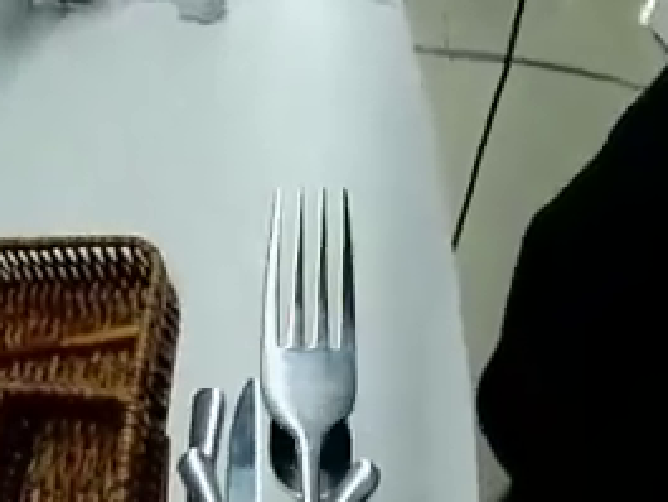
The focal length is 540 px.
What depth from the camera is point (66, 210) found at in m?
0.376

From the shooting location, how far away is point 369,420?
29.4 cm

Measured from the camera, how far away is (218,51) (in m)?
0.510

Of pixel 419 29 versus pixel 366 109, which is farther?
pixel 419 29

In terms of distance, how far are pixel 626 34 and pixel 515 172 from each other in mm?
1385

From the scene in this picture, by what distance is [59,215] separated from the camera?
0.373 m

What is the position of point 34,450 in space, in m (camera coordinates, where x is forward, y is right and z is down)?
(0.259, -0.175, 0.113)

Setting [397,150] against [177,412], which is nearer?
[177,412]

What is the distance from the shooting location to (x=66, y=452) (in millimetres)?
261

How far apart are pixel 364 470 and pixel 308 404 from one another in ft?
0.552

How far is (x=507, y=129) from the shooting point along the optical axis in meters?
1.567

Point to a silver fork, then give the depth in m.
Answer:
[308, 321], 0.139 m

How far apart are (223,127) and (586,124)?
1557mm

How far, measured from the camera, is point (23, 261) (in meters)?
0.308

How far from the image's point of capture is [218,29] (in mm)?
540

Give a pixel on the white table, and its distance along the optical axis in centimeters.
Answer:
(190, 81), 47.8 centimeters

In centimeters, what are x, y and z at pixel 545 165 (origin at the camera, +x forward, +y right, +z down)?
(148.6, 62.9, -26.7)

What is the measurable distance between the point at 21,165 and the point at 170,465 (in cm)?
30.4

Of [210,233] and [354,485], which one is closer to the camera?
[354,485]
